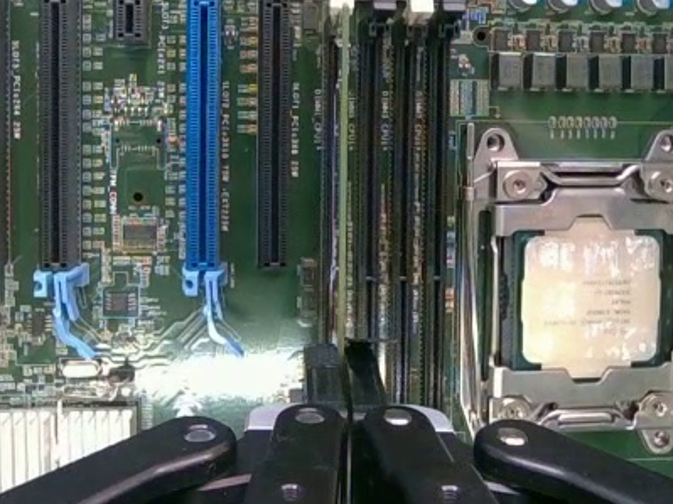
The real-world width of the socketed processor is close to 44 mm.
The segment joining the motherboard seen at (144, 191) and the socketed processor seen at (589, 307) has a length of 138 mm.
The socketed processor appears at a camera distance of 200 mm.
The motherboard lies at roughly 196 mm from the camera.
